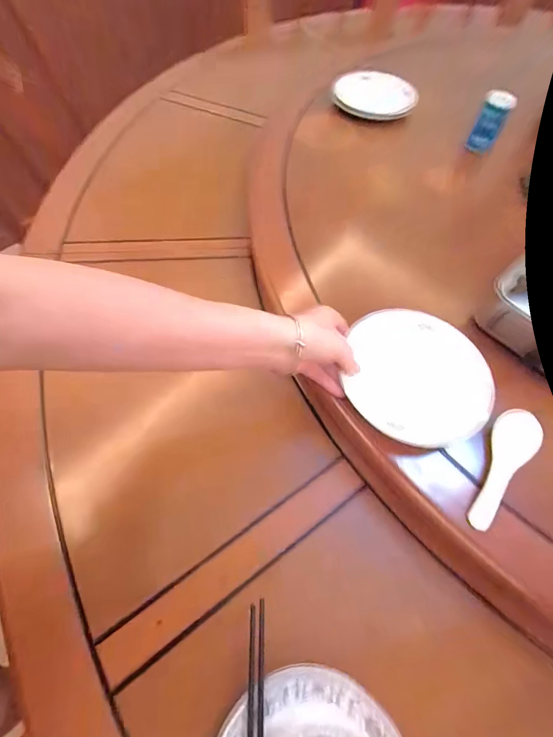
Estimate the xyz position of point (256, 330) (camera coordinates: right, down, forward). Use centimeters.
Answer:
(-1.9, -3.4, 31.1)

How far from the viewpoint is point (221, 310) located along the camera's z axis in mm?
301

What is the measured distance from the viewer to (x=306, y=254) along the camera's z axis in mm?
761

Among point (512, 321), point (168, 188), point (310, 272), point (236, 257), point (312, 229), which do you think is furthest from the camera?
point (168, 188)

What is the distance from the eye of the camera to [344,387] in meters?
0.387

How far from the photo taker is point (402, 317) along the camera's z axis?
1.408ft

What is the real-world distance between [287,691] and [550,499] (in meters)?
0.332

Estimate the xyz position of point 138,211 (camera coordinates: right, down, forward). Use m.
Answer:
(-0.366, -0.414, 0.897)

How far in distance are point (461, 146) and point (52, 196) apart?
872mm

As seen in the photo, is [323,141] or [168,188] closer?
[323,141]

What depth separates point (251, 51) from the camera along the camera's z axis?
3.227 ft

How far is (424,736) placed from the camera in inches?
15.91

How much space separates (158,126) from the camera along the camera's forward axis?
80.7 cm

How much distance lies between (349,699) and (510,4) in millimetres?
1971

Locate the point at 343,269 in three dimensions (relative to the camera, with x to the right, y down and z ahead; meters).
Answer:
(0.155, -0.229, 0.788)

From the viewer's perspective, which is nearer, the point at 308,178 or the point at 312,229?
the point at 308,178

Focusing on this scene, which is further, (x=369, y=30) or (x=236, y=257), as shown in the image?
(x=369, y=30)

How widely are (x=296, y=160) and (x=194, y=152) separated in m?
0.371

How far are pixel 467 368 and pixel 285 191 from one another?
449mm

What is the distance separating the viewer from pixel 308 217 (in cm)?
68.5

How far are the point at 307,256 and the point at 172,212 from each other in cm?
41.4

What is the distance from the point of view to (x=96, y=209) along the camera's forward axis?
2.811 ft

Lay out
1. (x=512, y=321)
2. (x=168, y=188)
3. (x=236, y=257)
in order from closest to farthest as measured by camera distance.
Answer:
(x=512, y=321) < (x=236, y=257) < (x=168, y=188)
